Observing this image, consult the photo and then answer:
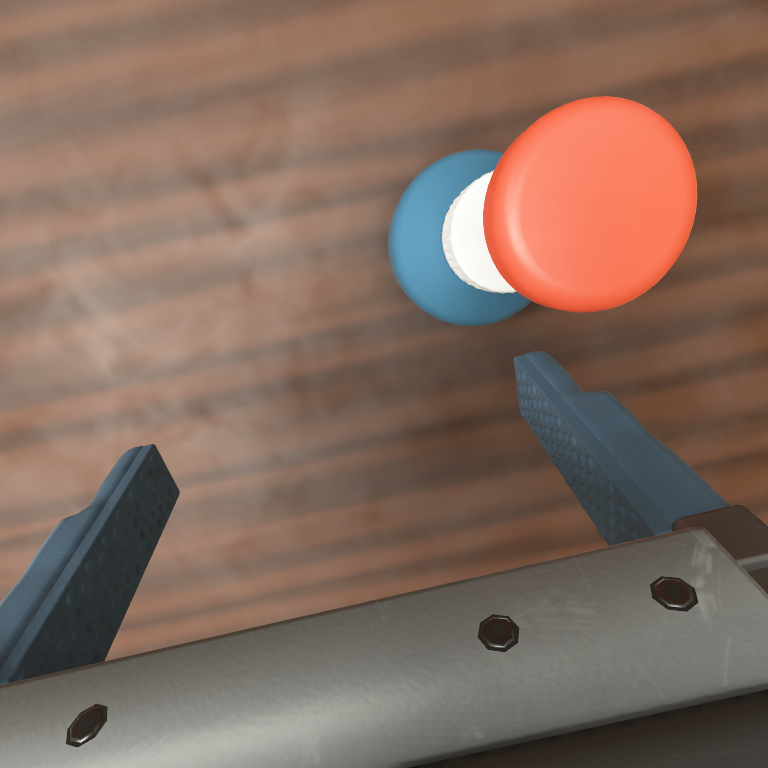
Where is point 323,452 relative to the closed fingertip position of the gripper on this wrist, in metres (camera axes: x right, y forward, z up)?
(-0.012, 0.057, -0.016)

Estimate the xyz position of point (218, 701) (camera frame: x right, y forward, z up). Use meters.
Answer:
(-0.019, 0.058, -0.037)

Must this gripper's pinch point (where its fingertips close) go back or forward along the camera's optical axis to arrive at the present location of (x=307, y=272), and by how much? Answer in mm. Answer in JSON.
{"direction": "forward", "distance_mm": 40}

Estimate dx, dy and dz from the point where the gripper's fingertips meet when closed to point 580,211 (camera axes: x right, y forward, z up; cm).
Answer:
(4.5, -7.5, 4.1)

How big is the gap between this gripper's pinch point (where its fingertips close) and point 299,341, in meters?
0.059

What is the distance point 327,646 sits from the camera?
61mm

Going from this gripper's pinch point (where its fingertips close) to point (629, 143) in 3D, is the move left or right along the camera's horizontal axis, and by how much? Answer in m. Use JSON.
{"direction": "right", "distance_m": 0.052}

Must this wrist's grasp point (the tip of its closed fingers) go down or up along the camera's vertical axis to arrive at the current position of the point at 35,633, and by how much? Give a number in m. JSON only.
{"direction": "down", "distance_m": 0.033}

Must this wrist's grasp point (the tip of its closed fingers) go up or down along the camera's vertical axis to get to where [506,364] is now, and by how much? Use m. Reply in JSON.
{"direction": "up", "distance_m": 0.021}

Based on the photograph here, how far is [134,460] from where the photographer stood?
14.3 cm

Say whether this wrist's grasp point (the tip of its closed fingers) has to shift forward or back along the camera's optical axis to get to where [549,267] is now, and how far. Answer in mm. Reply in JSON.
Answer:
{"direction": "back", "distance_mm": 73}

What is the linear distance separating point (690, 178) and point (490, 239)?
0.032m

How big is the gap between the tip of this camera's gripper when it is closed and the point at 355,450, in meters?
0.060

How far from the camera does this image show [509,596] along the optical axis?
62 mm

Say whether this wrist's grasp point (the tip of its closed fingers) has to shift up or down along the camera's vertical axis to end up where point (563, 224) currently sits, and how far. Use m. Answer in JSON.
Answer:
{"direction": "up", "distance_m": 0.039}

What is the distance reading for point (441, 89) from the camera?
7.10 inches

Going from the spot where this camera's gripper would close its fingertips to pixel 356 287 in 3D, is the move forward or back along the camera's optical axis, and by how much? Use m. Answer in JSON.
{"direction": "forward", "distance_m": 0.042}

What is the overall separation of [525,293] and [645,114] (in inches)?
1.25

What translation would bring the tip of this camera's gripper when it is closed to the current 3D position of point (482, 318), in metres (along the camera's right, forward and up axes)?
(0.048, 0.020, 0.036)

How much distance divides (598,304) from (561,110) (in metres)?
0.031
